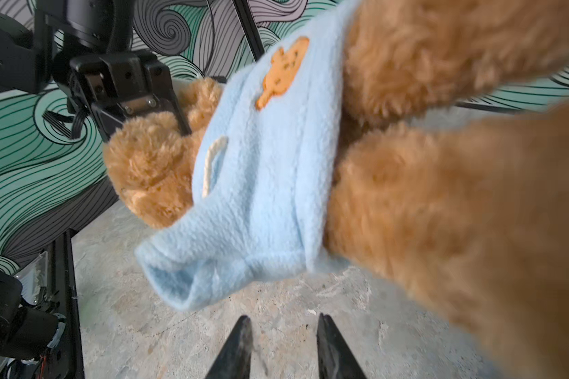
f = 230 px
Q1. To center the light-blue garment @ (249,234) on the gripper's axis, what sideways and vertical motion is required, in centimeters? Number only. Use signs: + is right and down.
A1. (-1.2, -3.5)

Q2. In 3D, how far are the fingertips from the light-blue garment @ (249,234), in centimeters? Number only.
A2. 3.9

